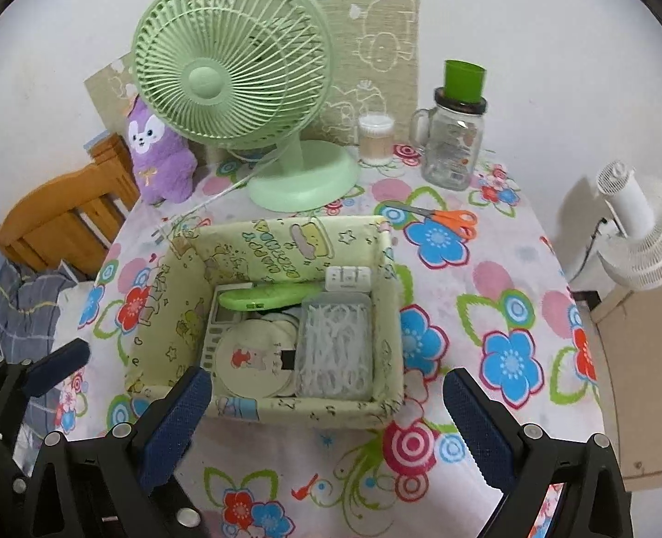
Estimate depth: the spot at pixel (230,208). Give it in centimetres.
40.9 centimetres
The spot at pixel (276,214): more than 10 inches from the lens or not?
Yes
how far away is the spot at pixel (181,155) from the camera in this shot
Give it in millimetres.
398 millimetres
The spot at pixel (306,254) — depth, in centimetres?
25.9 centimetres
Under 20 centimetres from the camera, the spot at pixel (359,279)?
No
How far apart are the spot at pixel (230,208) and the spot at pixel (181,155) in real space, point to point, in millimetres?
134 millimetres
